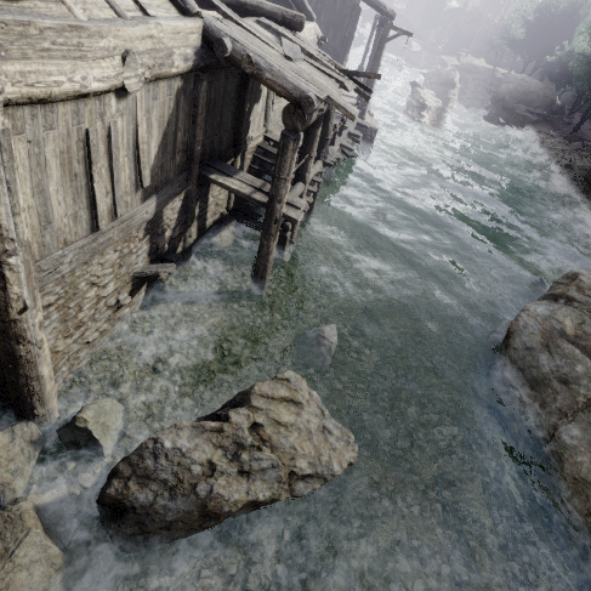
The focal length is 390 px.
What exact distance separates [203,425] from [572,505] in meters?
7.79

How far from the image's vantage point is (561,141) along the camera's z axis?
36.5 m

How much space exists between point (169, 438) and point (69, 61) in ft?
16.7

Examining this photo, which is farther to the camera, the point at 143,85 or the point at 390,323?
the point at 390,323

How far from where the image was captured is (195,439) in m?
5.82

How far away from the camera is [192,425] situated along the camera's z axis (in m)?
5.90

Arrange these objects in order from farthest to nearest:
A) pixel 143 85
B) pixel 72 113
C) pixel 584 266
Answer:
pixel 584 266 > pixel 143 85 > pixel 72 113

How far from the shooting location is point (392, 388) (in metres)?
9.74

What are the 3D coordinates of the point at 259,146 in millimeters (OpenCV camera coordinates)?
(-1149, -4902, 12997)

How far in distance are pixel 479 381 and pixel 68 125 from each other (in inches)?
428

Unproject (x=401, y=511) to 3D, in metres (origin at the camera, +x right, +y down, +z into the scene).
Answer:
(2.08, 4.22, 7.36)

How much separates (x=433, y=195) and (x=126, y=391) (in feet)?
61.3

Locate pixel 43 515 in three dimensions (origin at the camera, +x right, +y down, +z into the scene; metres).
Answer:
(-3.51, 3.09, 5.68)

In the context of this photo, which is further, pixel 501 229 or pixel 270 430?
pixel 501 229

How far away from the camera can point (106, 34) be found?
551cm

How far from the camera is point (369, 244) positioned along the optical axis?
14944 millimetres

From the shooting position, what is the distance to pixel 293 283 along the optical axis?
1179cm

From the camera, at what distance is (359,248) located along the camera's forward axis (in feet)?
47.4

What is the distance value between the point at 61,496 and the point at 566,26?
69.3 metres

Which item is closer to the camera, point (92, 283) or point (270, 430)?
point (270, 430)

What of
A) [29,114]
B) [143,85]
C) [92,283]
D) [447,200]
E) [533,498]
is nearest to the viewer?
[29,114]

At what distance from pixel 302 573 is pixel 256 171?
11.2 m

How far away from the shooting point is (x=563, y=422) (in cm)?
863
